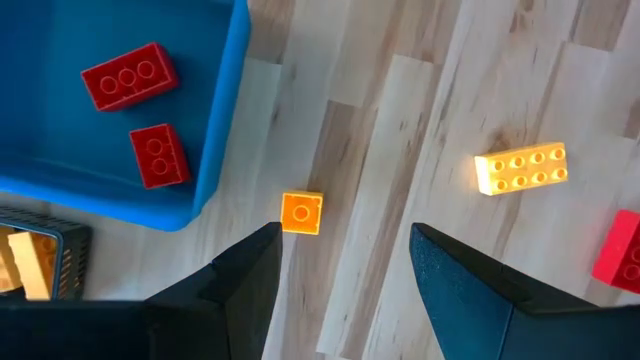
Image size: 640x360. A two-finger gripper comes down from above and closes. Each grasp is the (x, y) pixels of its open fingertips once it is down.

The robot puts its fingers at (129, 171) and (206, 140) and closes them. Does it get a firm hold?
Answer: No

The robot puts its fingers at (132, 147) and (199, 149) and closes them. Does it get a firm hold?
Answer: Yes

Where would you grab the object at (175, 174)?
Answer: [[126, 137], [201, 138]]

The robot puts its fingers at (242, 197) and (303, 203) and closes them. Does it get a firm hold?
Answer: No

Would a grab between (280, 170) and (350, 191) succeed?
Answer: No

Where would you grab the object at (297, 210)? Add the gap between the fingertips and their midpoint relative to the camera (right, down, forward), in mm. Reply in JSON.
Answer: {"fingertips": [[271, 205], [333, 212]], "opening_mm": 54, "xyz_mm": [-17, 23, 284]}

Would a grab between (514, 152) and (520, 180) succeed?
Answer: No

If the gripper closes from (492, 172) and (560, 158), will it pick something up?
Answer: No

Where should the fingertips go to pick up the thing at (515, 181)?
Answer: [[511, 135], [519, 197]]

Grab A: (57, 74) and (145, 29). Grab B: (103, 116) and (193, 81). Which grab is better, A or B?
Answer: B

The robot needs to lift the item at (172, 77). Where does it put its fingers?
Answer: [[127, 50], [153, 113]]

